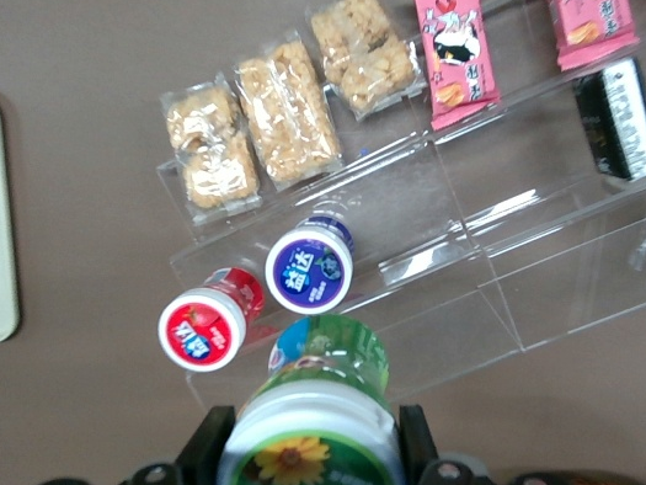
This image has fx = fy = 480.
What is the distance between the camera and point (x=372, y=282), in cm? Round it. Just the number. 46
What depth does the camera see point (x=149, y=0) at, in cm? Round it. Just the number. 45
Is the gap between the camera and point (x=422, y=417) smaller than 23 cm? Yes.
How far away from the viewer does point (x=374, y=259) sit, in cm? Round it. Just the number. 46
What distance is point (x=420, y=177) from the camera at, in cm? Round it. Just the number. 44
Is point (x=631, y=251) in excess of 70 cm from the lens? No.
